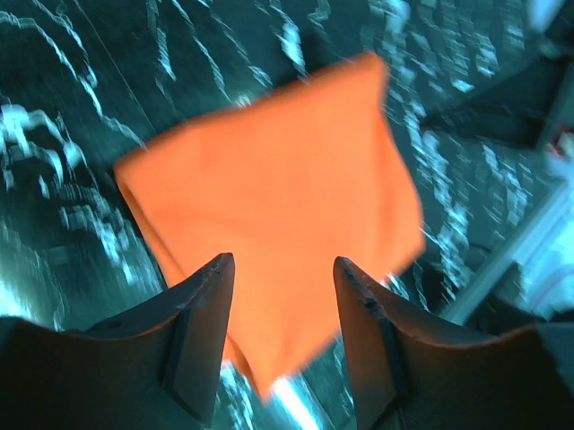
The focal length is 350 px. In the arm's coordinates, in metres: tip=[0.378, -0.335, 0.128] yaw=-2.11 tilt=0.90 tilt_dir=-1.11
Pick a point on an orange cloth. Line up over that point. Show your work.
Orange cloth: at (293, 181)
Going straight down, the gripper lands at: (205, 230)
Offset right in the picture: about 0.065 m
Offset up in the picture: about 0.030 m
Picture right, in the arm's axes = (cos(yaw), sin(yaw)) = (cos(-2.11), sin(-2.11)) = (-0.513, -0.858)
Picture up, in the arm's axes = (-sin(yaw), cos(yaw)) = (0.858, -0.513)
Move = offset right * picture right + offset up * picture up = 0.065 * (-0.513, -0.858) + 0.030 * (0.858, -0.513) = (-0.008, -0.071) m
New position = tip + move = (0.378, -0.335) + (-0.008, -0.071) = (0.370, -0.406) m
Length of the move = sqrt((-0.008)^2 + (-0.071)^2) = 0.071 m
Lined up before moving (within 0.02 m)? 0.071 >= 0.02, so no
